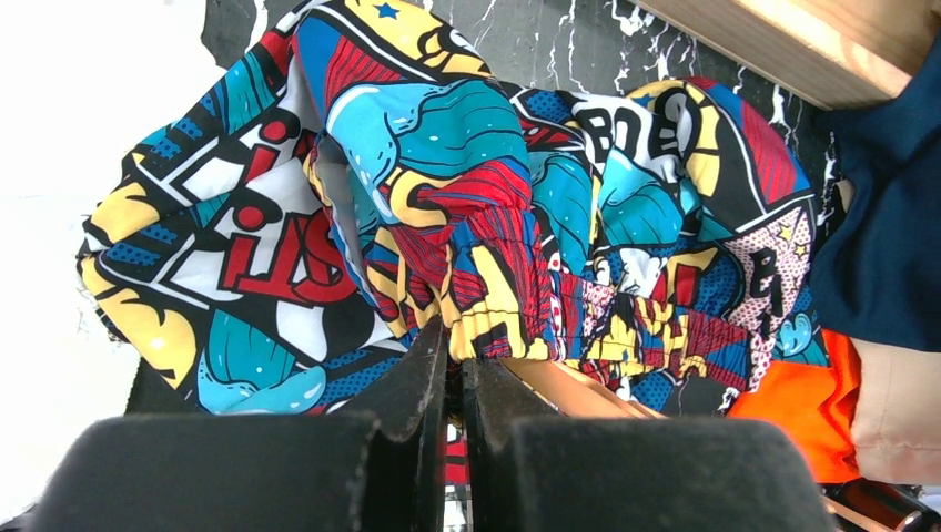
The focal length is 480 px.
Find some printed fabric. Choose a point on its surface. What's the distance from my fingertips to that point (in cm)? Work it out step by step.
Where the fingertips would meet: at (454, 327), depth: about 14.9 cm
Printed fabric: at (243, 227), depth: about 22.9 cm
Forward = object depth - fingertip depth = 22.9 - 14.9 = 8.0 cm
Right of the fingertips: about -10.2 cm
Down from the fingertips: about -3.8 cm
Total distance = sqrt(forward^2 + right^2 + down^2) = sqrt(8.0^2 + (-10.2)^2 + (-3.8)^2) = 13.5 cm
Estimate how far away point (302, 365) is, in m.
0.257
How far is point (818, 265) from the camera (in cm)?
38.2
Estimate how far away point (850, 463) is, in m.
0.429
